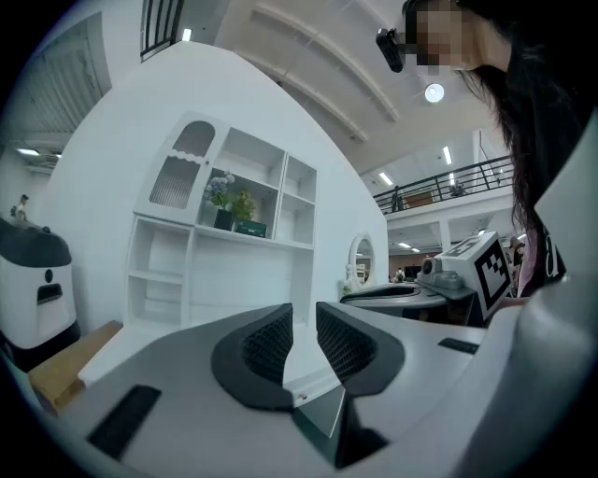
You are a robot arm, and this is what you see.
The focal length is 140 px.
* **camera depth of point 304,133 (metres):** 1.4
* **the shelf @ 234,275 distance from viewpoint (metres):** 0.8
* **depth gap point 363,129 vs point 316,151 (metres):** 2.9
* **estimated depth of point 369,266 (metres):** 1.8
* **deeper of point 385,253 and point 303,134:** point 385,253
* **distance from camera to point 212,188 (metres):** 0.6
